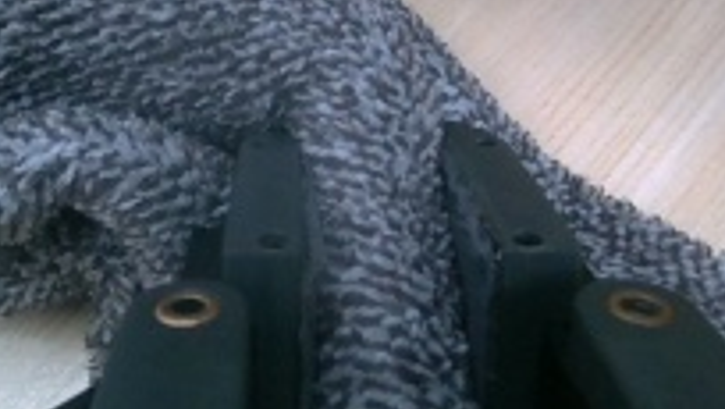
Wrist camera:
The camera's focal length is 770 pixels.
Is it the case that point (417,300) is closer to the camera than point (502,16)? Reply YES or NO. YES.
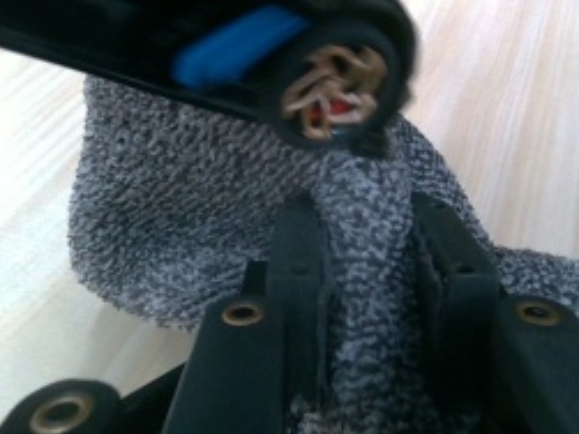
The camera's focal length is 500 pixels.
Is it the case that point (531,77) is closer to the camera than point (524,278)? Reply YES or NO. NO.
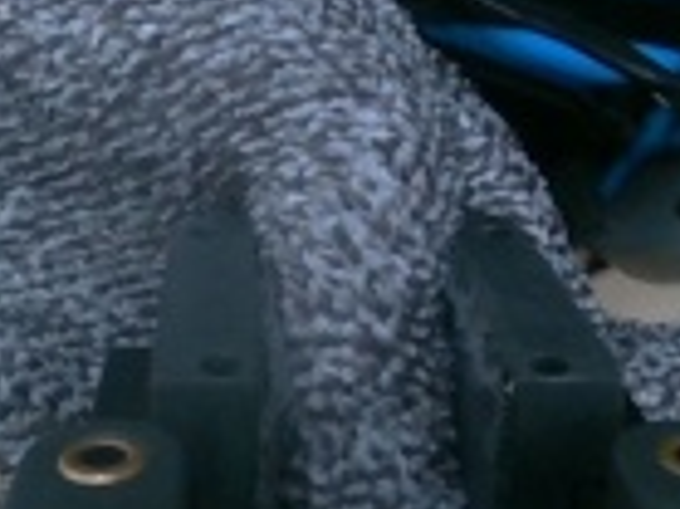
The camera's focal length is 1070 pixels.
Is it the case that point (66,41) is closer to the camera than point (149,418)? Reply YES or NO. NO.
